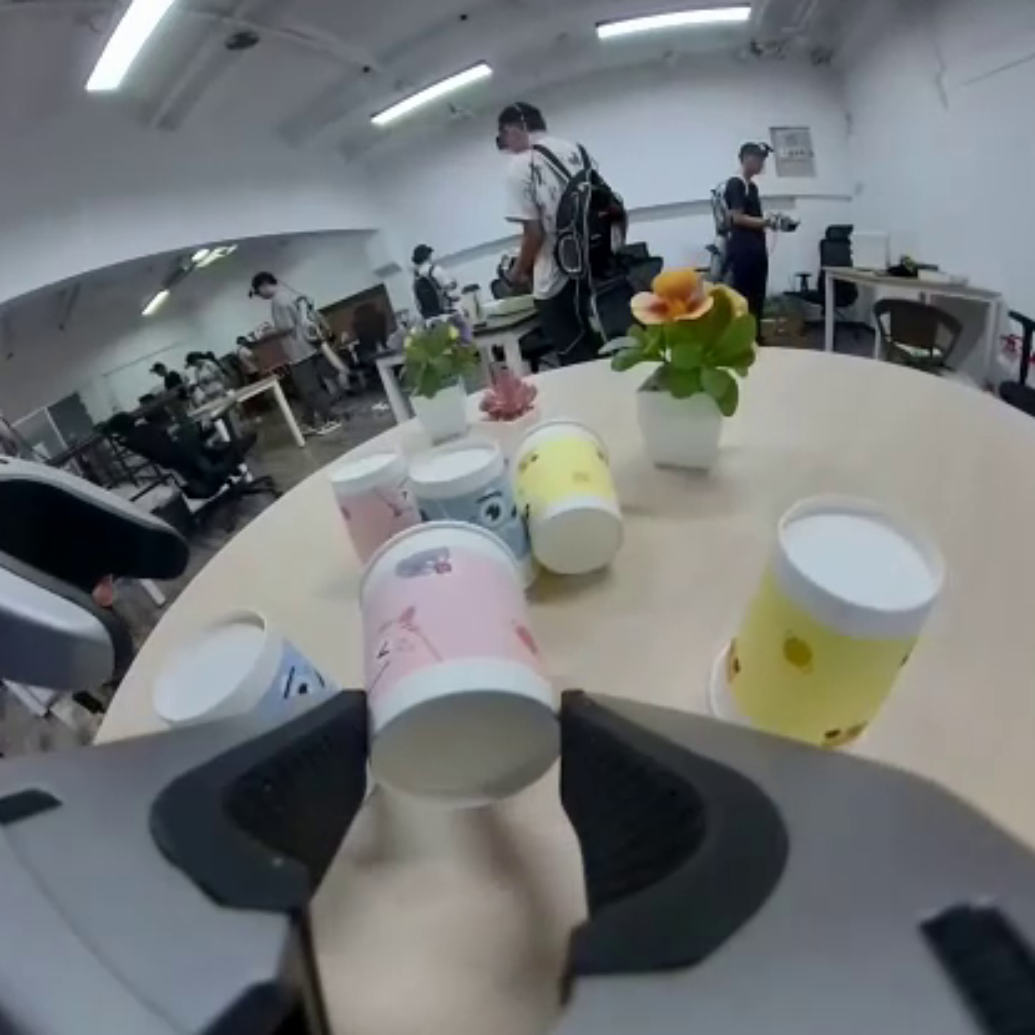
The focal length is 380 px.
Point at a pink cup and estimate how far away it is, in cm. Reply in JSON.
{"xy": [452, 657], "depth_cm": 9.1}
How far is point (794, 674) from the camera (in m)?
0.089
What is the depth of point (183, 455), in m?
2.116
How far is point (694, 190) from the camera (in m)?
2.832
